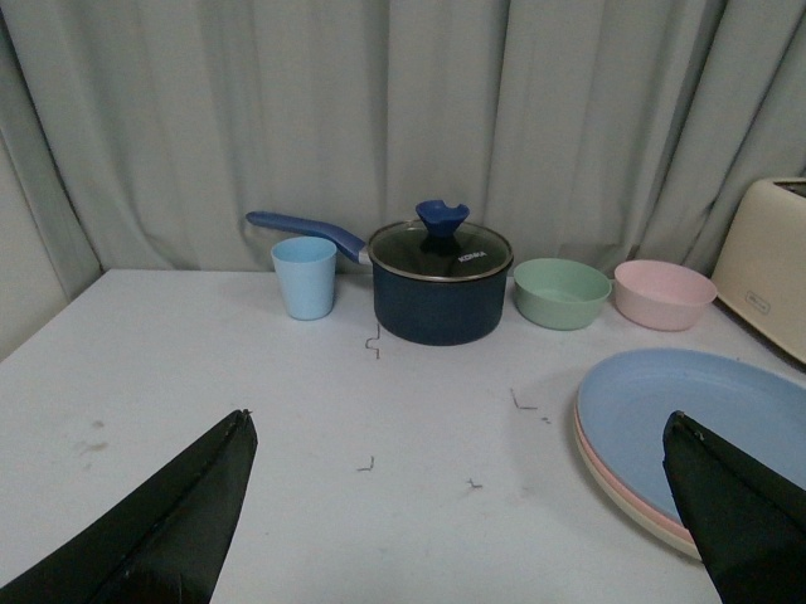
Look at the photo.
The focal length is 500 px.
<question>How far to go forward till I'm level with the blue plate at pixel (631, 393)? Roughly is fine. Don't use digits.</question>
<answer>thirty centimetres</answer>
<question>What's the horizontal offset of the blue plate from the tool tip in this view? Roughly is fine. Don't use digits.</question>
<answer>twenty-one centimetres to the right</answer>
